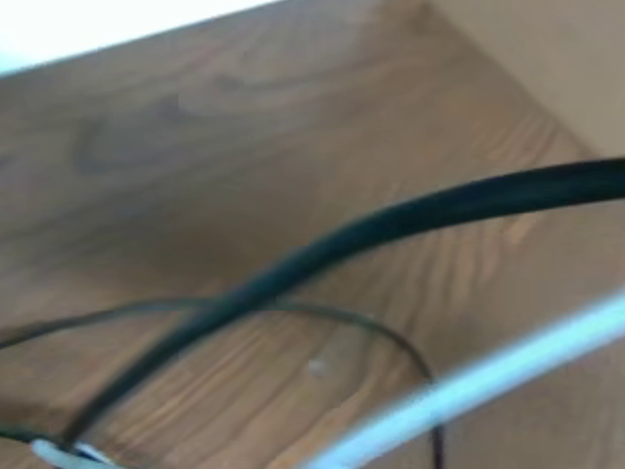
camera proximity pixel (569, 252) vs pixel (173, 177): pixel (173, 177)
pixel (112, 277)-pixel (595, 130) closer to camera: pixel (112, 277)
pixel (459, 230) camera range: 601 mm
pixel (169, 315) z distance from camera: 419 mm
pixel (459, 230)–pixel (173, 177) distance: 263 mm
depth reading for pixel (51, 214): 428 mm
3D distance between pixel (569, 252) and pixel (112, 277): 449 mm
